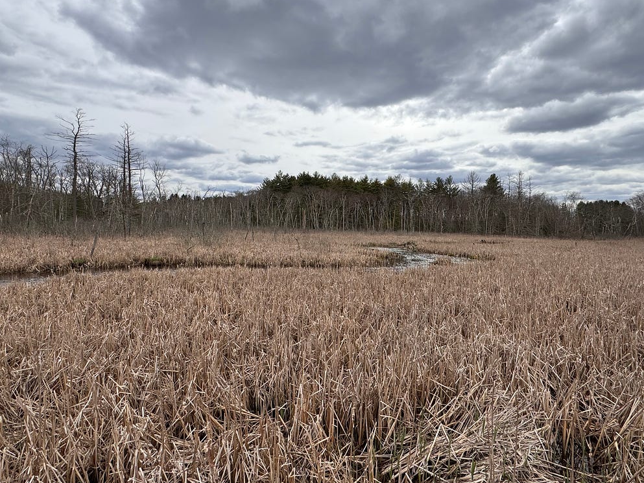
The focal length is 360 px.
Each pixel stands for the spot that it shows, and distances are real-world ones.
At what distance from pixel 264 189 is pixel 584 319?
67.8 m

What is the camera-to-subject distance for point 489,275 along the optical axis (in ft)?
34.8

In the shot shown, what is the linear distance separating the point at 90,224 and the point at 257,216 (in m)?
19.8

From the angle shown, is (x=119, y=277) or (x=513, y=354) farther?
(x=119, y=277)

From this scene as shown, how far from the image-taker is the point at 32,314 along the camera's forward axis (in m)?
6.10

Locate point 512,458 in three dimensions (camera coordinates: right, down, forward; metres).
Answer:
(1.32, 1.50, 2.45)

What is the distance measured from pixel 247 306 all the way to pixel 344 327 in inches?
84.2

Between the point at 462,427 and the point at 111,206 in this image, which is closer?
the point at 462,427

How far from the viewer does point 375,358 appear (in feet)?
13.6

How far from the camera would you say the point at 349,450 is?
2.74 meters

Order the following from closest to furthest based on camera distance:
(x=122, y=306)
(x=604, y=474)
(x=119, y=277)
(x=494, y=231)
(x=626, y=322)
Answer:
(x=604, y=474) < (x=626, y=322) < (x=122, y=306) < (x=119, y=277) < (x=494, y=231)

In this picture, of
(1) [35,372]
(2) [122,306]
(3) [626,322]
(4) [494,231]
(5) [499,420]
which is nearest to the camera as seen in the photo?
(5) [499,420]

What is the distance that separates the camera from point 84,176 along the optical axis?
39886 mm

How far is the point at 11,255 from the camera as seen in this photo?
15.4m

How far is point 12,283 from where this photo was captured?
9.83 meters

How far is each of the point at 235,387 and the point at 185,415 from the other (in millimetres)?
451

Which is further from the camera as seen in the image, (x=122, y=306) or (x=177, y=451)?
(x=122, y=306)

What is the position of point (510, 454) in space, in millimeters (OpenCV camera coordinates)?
(1350, 1520, 2525)

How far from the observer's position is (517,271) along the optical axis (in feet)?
38.5

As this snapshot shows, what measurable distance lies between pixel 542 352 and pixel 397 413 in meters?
2.41

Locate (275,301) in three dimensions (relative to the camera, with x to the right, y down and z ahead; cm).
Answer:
(-86, 115, 712)

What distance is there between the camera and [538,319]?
5.45m

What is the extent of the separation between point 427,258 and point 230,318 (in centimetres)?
1633
